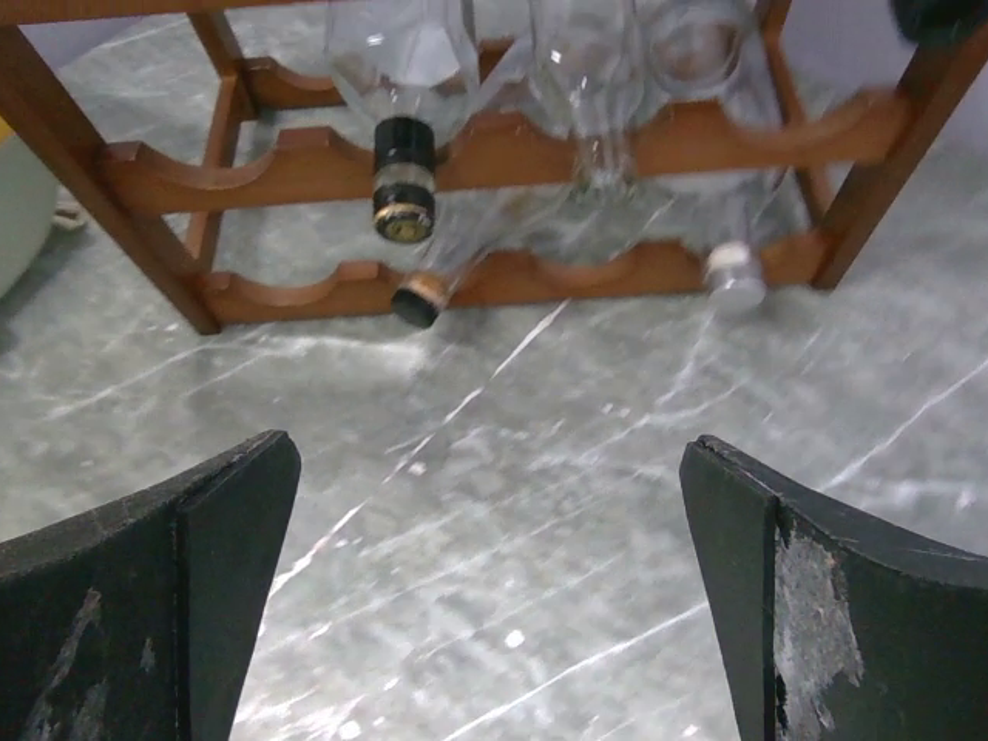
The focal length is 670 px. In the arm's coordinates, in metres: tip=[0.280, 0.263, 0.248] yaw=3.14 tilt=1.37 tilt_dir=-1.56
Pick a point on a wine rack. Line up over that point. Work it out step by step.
Wine rack: pixel (876, 131)
Spot straight below the gripper: (530, 617)
Gap right in the picture ≈ 0.180 m
Gap up in the picture ≈ 0.208 m
Picture right, in the arm's axes = (cos(yaw), sin(yaw)) = (cos(3.14), sin(3.14)) = (-1.000, 0.002)
Picture up, in the arm's axes = (-sin(yaw), cos(yaw)) = (-0.002, -1.000)
Move = gap right × picture right + gap up × picture up = 0.180 × (-1.000, 0.002) + 0.208 × (-0.002, -1.000) = (-0.180, -0.208) m
Goal = tip + move = (0.280, 0.263) + (-0.180, -0.208) = (0.100, 0.055) m
Length of the move = √((-0.180)² + (-0.208)²) = 0.275 m
Lined up before moving (within 0.02 m)? 0.275 ≥ 0.02, so no
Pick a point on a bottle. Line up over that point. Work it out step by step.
Bottle: pixel (399, 42)
Spot straight below the gripper: (530, 617)
Gap right in the picture ≈ -0.053 m
Gap up in the picture ≈ 0.233 m
Picture right, in the arm's axes = (cos(yaw), sin(yaw)) = (cos(3.14), sin(3.14)) = (-1.000, 0.002)
Picture up, in the arm's axes = (-sin(yaw), cos(yaw)) = (-0.002, -1.000)
Move = gap right × picture right + gap up × picture up = -0.053 × (-1.000, 0.002) + 0.233 × (-0.002, -1.000) = (0.053, -0.233) m
Goal = tip + move = (0.280, 0.263) + (0.053, -0.233) = (0.333, 0.030) m
Length of the move = √(0.053² + (-0.233)²) = 0.239 m
Lined up before moving (within 0.02 m)? 0.239 ≥ 0.02, so no
